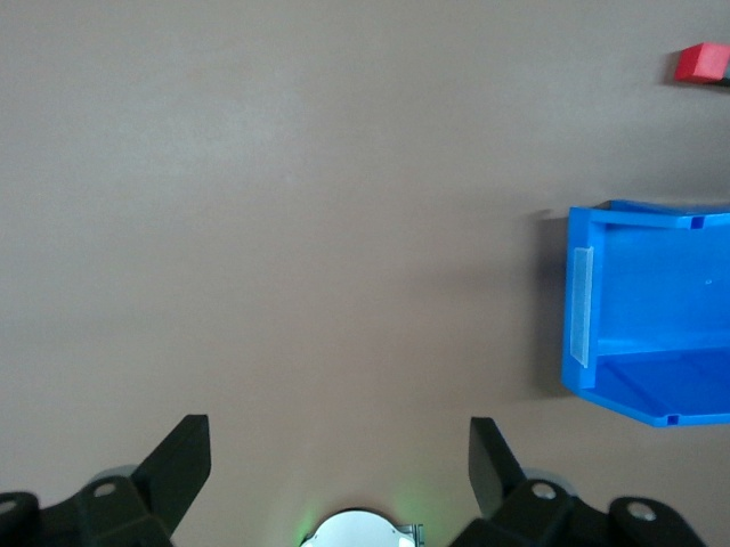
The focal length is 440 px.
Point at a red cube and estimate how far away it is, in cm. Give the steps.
Pixel: (702, 63)
Opposite edges: (702, 43), (702, 83)
Size in the image = 83 - 43 = 40 px
True size ≈ 4.4 cm
Depth = focal length · true size / size in the image = 440 · 4.4 / 40 = 48.4 cm
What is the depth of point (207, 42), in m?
0.538
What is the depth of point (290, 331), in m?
0.628
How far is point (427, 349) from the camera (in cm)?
63.1
